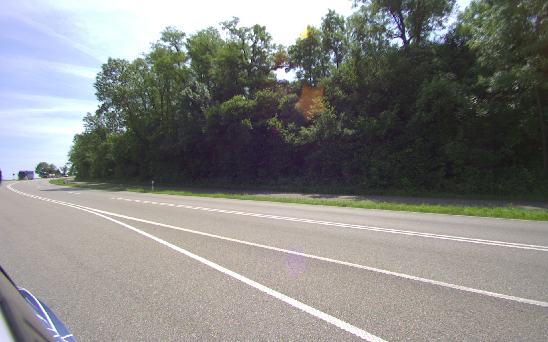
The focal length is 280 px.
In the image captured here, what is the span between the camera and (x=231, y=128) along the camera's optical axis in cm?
2665

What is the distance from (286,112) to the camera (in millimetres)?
27481

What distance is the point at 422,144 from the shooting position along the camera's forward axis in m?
18.0

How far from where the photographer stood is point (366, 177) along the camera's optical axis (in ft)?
64.8

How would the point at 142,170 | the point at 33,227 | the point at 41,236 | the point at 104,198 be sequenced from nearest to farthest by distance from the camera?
1. the point at 41,236
2. the point at 33,227
3. the point at 104,198
4. the point at 142,170

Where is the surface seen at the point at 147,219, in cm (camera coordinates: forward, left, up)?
(935, 401, -158)

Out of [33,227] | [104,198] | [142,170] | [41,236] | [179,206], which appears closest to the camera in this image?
[41,236]

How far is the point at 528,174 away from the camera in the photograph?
14.8 m

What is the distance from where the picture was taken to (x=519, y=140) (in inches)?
601

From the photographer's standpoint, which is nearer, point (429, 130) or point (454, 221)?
point (454, 221)

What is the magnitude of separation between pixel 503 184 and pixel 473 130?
3.22m

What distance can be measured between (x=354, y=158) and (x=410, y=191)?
5.23 metres

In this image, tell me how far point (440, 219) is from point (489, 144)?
14421mm

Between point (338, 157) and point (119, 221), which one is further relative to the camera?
point (338, 157)

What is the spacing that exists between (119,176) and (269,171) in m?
37.9

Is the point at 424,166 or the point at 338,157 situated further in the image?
the point at 338,157

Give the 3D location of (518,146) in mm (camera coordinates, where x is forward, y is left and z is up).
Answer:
(17078, -14901, 1388)

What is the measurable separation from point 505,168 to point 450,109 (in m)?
4.34

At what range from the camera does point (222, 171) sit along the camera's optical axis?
3345 centimetres

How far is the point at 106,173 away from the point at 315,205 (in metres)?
58.9

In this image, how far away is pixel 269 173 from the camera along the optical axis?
26382 millimetres

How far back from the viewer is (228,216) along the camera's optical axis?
9.83 metres

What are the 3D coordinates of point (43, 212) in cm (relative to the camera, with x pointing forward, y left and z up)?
(1198, 952, -173)
